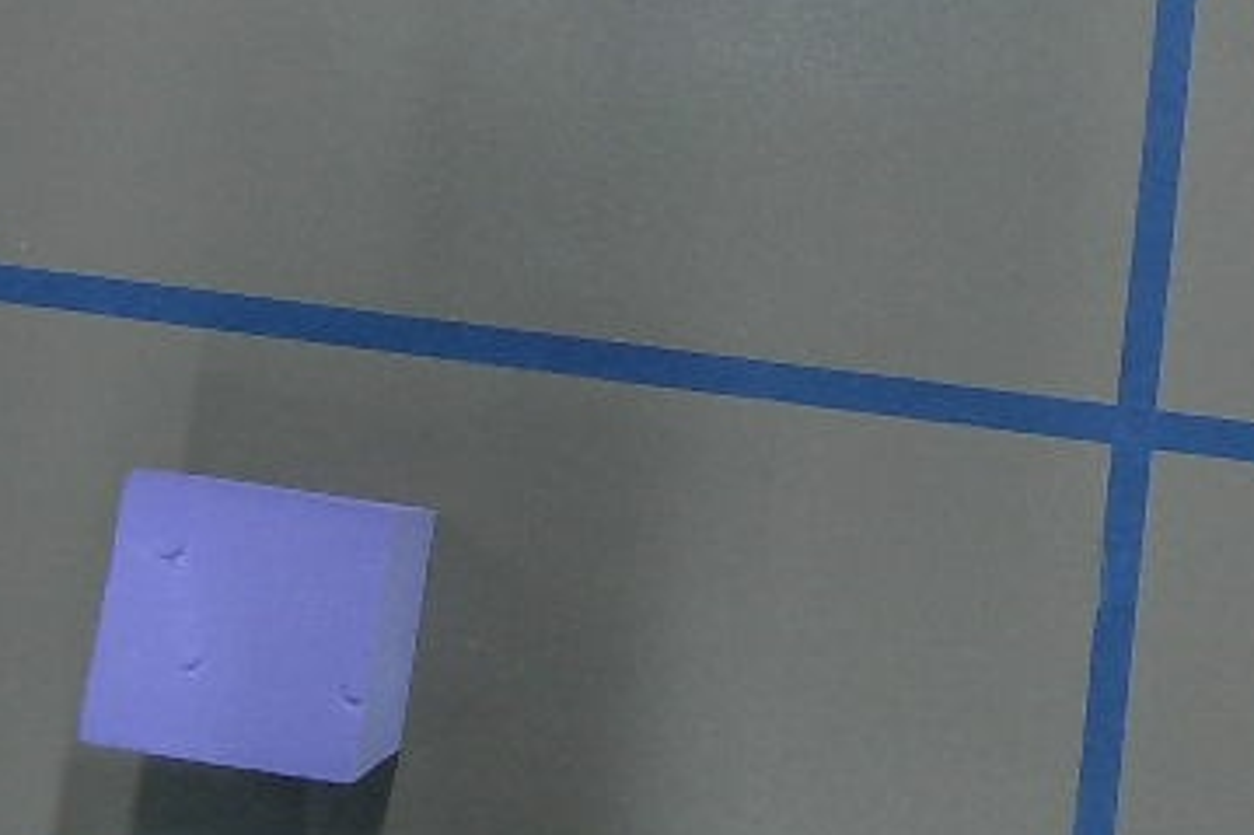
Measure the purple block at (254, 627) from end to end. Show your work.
Real size ~ 7.2 cm
Edge pixels: (106, 605), (413, 651)
Apparent size = sqrt((413 - 106)**2 + (651 - 605)**2) = 310 px
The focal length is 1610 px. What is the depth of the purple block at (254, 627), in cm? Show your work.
Depth = focal length * real size / apparent size = 1610 * 7.2 / 310 = 37.4 cm
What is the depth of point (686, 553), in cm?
40.9
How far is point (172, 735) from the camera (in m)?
0.349
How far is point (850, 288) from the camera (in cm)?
41.6
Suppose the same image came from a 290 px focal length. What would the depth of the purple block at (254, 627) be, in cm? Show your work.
Depth = focal length * real size / apparent size = 290 * 7.2 / 310 = 6.7 cm
